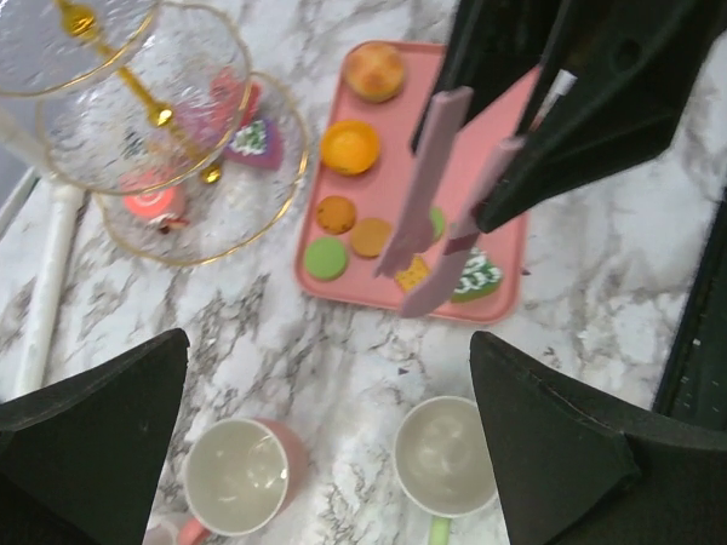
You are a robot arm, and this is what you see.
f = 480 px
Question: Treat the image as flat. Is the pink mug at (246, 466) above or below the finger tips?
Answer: Below

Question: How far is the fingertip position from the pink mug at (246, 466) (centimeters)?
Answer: 33.1 centimeters

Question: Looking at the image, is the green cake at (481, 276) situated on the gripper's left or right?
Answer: Right

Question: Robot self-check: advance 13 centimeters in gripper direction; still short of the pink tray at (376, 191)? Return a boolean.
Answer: True

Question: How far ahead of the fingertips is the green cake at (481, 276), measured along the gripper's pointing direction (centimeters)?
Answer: 19.4 centimeters

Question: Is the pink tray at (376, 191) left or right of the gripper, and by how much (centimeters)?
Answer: Right by 3.5 centimeters

